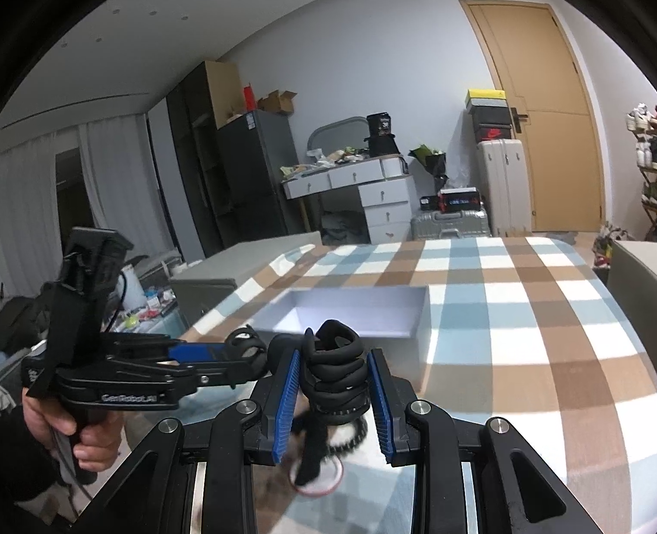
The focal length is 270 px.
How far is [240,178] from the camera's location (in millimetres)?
2176

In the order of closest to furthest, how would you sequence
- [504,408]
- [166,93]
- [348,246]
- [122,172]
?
[504,408] < [348,246] < [166,93] < [122,172]

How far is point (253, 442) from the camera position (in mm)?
62

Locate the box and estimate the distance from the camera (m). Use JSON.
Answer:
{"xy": [362, 311], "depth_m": 0.325}

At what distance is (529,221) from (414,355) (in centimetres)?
167.5

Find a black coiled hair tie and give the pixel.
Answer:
[336,371]

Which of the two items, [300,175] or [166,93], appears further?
[166,93]

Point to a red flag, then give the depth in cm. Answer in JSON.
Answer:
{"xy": [317, 473], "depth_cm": 15.0}

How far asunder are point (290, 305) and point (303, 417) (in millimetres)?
166

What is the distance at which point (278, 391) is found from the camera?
83mm

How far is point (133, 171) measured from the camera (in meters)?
2.60

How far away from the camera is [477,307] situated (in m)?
0.31

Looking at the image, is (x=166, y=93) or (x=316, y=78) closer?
(x=316, y=78)

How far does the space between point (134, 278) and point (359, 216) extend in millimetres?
1707

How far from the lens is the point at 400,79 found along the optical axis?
1730mm

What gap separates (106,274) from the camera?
138mm

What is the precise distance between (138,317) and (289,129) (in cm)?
209.8

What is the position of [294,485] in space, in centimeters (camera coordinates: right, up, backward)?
(-2.7, -15.9, -14.5)

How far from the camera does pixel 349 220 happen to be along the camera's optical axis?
2.15 m

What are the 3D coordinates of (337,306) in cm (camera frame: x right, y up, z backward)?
(1.2, -5.0, -33.6)
